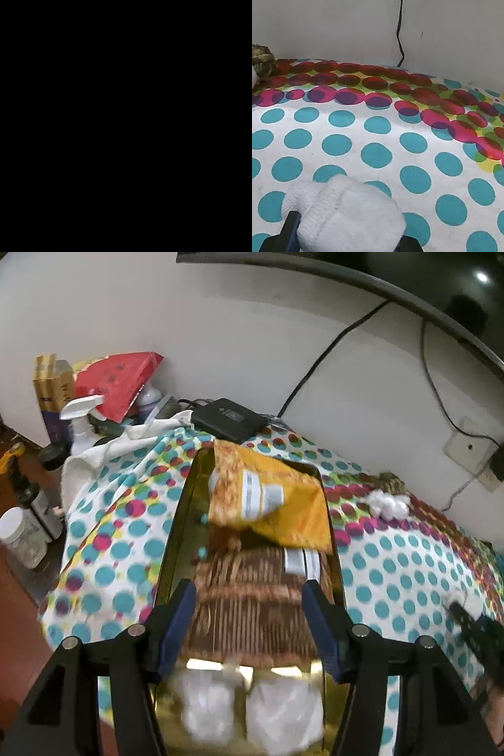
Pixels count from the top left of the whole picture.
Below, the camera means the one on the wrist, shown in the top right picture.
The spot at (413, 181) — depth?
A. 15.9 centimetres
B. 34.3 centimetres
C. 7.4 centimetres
A
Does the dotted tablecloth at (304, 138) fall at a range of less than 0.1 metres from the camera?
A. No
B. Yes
A
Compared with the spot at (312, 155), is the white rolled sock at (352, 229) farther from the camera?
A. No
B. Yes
A
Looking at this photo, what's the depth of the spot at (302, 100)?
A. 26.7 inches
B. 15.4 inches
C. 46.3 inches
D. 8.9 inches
D
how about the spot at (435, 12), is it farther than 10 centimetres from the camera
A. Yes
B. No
A
